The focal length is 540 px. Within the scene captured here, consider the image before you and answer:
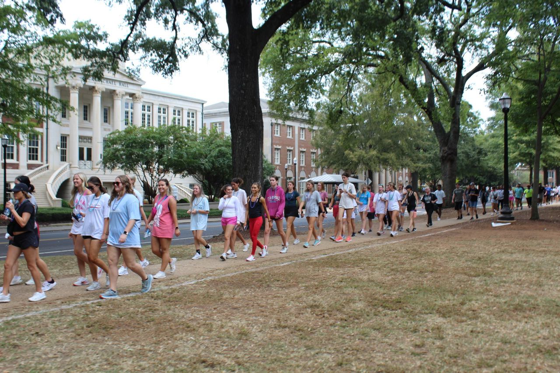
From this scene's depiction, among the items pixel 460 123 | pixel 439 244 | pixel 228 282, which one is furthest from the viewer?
pixel 460 123

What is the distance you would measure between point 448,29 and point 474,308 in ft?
63.6

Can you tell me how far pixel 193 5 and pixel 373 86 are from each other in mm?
14376

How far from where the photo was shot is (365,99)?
160ft

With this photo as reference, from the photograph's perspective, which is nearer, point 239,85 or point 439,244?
point 439,244

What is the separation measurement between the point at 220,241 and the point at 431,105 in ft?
64.0

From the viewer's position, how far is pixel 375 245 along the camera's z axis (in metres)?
13.4

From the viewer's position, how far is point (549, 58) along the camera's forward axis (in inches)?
766

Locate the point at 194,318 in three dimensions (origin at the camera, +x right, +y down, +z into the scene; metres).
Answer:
(-0.97, 1.51, 6.10)

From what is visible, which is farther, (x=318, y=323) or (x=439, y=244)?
(x=439, y=244)

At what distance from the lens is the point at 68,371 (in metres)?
4.45

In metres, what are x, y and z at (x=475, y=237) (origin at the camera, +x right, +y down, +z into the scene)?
(5.38, 1.41, 14.73)

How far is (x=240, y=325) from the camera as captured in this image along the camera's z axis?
5809 millimetres

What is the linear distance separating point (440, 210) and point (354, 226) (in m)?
9.58

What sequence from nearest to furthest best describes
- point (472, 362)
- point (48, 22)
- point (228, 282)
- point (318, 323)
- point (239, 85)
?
point (472, 362) → point (318, 323) → point (228, 282) → point (239, 85) → point (48, 22)

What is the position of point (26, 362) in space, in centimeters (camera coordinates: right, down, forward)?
(-220, 153, 466)

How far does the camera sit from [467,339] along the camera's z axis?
5.05 metres

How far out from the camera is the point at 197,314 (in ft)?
20.6

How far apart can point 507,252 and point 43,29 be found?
20.3m

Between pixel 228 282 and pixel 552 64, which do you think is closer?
pixel 228 282

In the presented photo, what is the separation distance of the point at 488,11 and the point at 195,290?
735 inches

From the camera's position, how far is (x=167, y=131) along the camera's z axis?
36.7 meters

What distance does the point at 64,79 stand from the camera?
26125 mm
